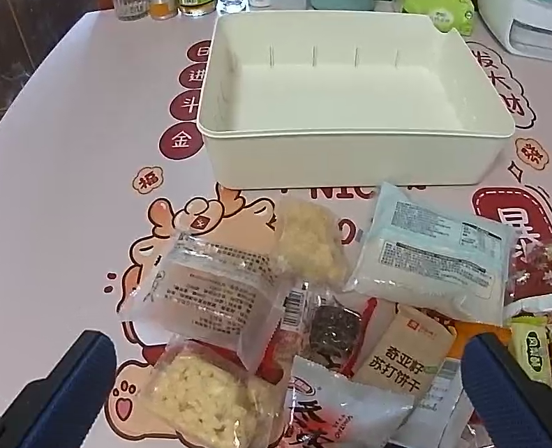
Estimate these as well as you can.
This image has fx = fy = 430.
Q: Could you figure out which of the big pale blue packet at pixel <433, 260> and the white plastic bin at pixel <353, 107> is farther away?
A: The white plastic bin is the farther one.
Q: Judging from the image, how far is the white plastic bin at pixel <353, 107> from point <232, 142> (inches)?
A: Roughly 8.3 in.
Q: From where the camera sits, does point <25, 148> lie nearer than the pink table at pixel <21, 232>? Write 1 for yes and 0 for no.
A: 0
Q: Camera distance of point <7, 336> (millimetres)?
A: I'd say 348 mm.
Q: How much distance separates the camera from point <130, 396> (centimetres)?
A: Roughly 32.1 cm.
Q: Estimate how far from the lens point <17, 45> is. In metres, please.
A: 0.851 m.
